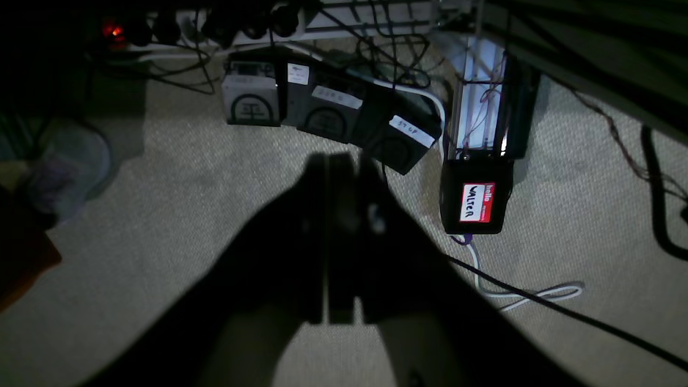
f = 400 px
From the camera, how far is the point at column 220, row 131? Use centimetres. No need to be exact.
35 centimeters
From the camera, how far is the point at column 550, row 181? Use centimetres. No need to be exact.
38 centimeters
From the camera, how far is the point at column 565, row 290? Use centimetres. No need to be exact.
45 centimeters
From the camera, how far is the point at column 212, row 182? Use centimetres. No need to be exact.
37 centimeters
